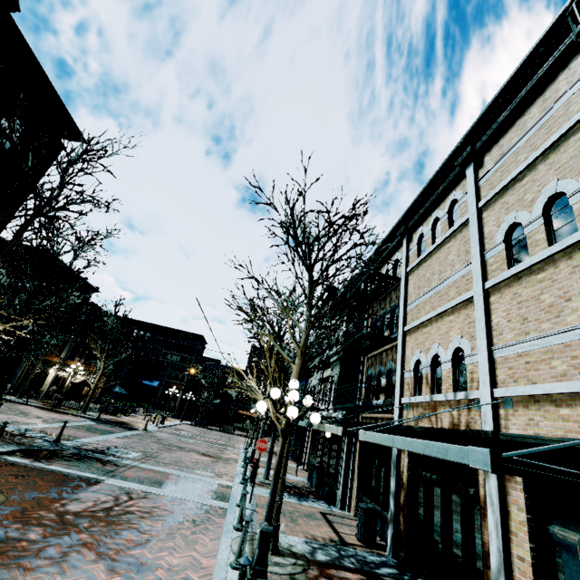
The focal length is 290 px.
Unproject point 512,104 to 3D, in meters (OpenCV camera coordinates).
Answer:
(5.71, -4.75, 7.44)

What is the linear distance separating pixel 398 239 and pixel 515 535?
10485 millimetres

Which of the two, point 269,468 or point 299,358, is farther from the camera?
point 269,468

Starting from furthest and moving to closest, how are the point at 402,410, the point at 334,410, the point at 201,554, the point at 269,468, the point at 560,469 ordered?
the point at 334,410
the point at 269,468
the point at 402,410
the point at 201,554
the point at 560,469

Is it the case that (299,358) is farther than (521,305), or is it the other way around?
(299,358)

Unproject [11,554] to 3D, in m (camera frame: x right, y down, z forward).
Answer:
(-4.68, 4.44, 4.88)

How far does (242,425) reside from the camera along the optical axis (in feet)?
151

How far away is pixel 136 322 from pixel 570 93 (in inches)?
2034

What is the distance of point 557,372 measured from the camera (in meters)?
4.91

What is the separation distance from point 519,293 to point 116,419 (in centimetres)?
2983

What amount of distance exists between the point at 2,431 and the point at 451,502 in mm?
13740

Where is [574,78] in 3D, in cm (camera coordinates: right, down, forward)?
(589, -439, 601)

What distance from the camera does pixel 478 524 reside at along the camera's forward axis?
19.9 feet

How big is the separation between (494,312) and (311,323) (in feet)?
14.2

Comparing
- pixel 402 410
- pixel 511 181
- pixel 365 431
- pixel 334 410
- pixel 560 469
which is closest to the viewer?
pixel 560 469

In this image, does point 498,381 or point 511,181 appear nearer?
point 498,381

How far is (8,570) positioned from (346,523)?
31.1 feet

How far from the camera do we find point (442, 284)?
354 inches

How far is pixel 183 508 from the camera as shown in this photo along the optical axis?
28.1 ft

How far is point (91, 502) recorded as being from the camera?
7.58m

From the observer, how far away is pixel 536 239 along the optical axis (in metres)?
5.98

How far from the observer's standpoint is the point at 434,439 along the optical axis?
7.55 m

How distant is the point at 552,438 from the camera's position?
454 centimetres
